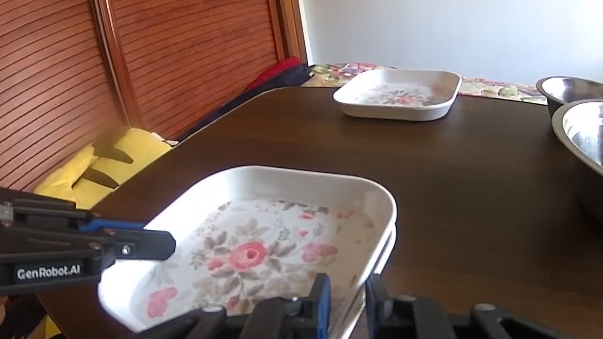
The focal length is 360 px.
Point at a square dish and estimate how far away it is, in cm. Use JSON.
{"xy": [393, 94], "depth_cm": 45.8}
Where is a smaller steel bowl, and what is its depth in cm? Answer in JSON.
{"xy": [560, 90], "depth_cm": 35.6}
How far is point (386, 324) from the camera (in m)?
0.09
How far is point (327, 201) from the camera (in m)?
0.21
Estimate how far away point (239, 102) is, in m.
1.04
